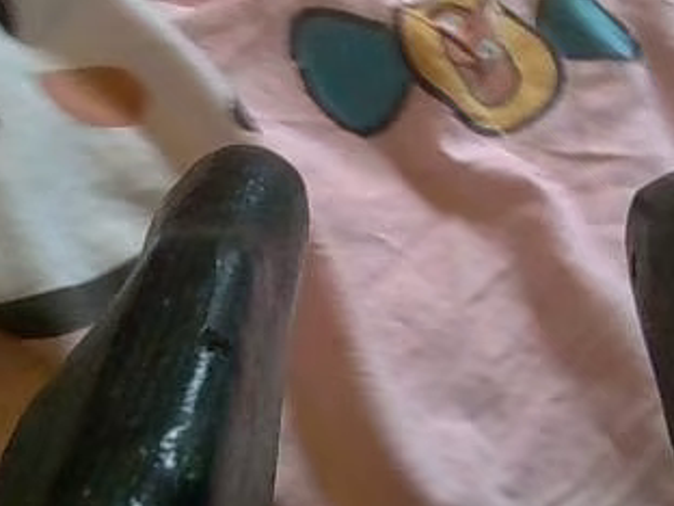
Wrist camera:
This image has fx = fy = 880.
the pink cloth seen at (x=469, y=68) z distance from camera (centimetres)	32.0
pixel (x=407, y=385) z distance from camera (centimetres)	23.9
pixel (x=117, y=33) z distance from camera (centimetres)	25.3
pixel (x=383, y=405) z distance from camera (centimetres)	23.3
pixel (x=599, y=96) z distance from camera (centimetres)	32.3
